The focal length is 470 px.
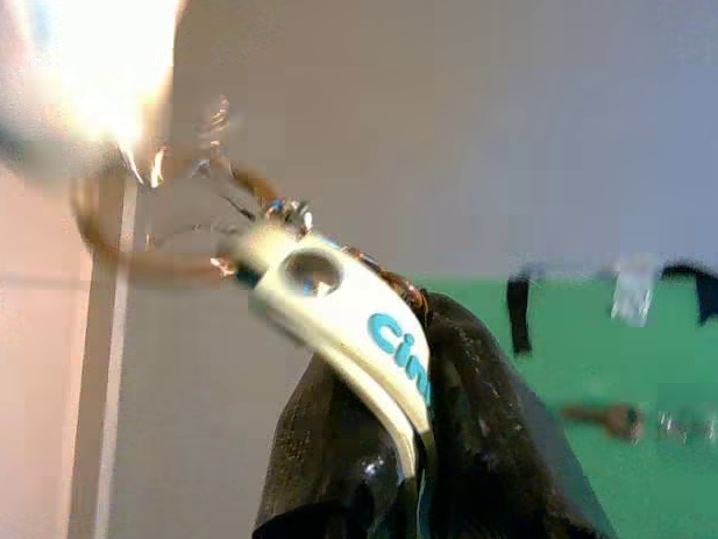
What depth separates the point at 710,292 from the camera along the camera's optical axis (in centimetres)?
28.6

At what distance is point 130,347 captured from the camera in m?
0.745

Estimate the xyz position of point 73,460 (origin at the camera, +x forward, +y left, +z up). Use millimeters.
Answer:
(772, 476, -318)

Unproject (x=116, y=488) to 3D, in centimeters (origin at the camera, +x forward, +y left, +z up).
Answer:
(74.2, 38.8, -35.1)

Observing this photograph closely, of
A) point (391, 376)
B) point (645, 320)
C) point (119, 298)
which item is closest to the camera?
point (391, 376)

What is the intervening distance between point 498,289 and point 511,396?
319mm

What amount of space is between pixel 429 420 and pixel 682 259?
1.004 ft

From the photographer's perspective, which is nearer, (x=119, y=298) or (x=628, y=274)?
(x=628, y=274)

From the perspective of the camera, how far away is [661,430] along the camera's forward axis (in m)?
0.296

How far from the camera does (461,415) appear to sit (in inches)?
2.38

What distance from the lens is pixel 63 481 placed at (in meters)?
0.761

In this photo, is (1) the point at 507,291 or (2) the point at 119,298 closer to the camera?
(1) the point at 507,291

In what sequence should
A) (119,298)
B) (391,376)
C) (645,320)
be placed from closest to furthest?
1. (391,376)
2. (645,320)
3. (119,298)

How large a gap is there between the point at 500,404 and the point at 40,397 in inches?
34.74

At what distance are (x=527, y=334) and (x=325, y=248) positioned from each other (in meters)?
0.314

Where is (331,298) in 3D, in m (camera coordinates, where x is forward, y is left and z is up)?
(0.065, 0.004, -0.004)

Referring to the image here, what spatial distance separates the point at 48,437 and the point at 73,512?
137 millimetres

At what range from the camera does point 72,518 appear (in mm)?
767

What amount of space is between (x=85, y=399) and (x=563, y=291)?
778mm

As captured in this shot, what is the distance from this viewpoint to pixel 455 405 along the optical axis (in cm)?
6.2

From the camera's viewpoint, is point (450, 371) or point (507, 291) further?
point (507, 291)

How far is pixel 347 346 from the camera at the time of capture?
6.2cm

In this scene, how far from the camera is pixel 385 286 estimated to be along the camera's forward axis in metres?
0.071
